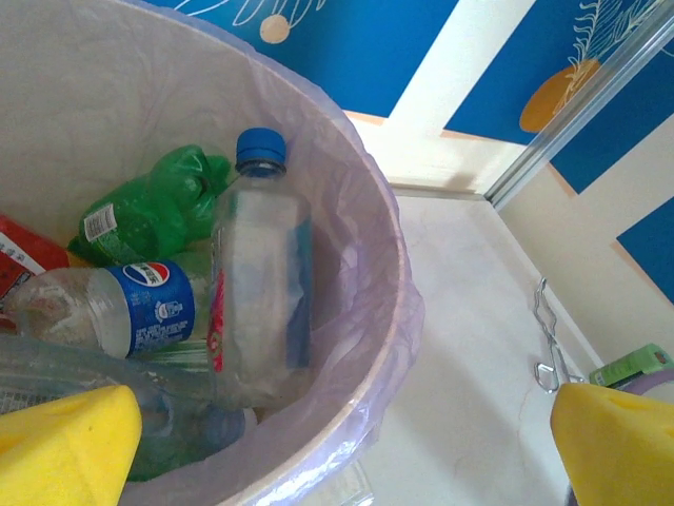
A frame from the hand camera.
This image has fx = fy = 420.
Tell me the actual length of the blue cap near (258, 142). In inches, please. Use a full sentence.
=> Measured along its longest side, the blue cap near (258, 142) is about 1.1 inches.
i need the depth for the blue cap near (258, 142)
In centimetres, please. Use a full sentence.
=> The blue cap near (258, 142) is at a depth of 24.9 centimetres.
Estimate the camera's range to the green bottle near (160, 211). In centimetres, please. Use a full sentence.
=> The distance from the camera to the green bottle near (160, 211) is 26.5 centimetres.
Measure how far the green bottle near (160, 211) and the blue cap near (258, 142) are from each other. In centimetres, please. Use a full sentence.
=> The straight-line distance between the green bottle near (160, 211) and the blue cap near (258, 142) is 7.8 centimetres.
